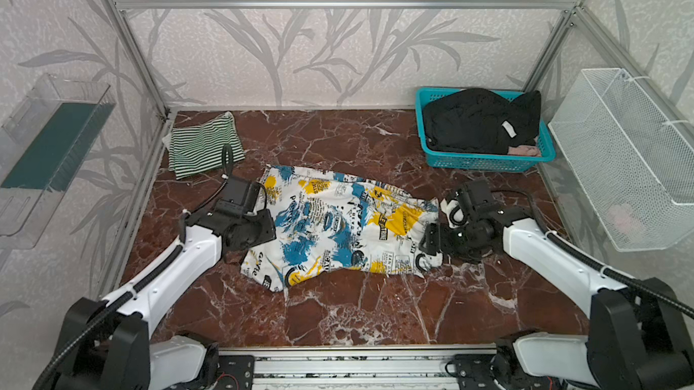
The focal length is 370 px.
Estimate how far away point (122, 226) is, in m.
1.02
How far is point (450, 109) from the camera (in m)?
1.11
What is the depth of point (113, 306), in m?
0.43
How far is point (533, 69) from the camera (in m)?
1.15
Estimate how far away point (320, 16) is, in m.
1.03
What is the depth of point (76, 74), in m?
0.86
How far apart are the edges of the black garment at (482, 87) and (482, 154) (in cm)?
23.7
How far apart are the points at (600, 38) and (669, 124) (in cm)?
28.0
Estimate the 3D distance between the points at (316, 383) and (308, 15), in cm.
87.6
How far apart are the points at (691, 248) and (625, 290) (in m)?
0.40
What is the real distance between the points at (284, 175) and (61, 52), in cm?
58.9
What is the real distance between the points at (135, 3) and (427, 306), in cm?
102.7
